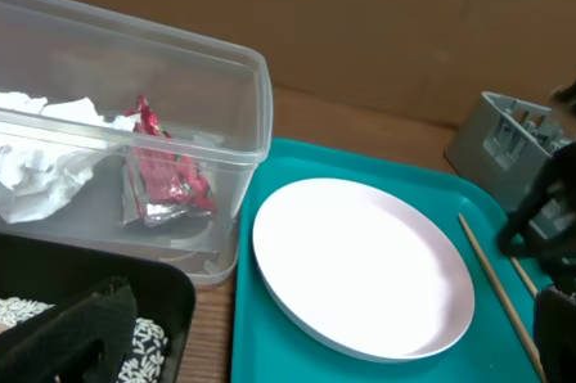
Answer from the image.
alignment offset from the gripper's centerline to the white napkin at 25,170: left: 184 millimetres, down: 45 millimetres
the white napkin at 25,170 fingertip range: 238 millimetres
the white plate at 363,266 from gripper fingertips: 262 millimetres
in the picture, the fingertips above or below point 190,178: below
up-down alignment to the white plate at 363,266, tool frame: down: 167 millimetres
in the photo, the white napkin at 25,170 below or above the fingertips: above
